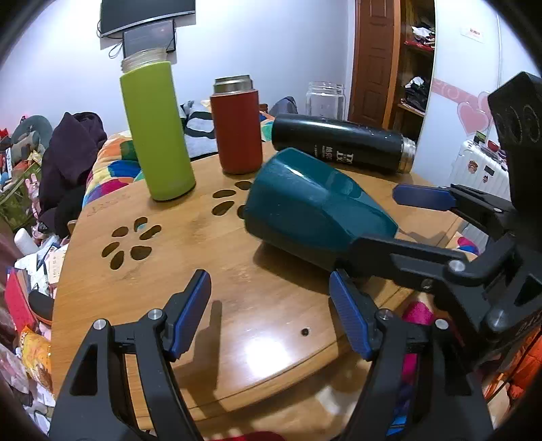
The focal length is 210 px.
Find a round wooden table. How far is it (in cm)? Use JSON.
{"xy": [163, 271], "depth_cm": 15.4}
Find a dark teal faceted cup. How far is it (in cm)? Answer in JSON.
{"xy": [315, 216], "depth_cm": 11.5}
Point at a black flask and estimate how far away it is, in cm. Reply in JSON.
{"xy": [342, 142], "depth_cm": 26.0}
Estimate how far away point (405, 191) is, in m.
0.154
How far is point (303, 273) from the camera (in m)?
0.150
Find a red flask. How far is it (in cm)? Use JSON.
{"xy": [239, 125], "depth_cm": 23.1}
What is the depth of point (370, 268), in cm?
8.6
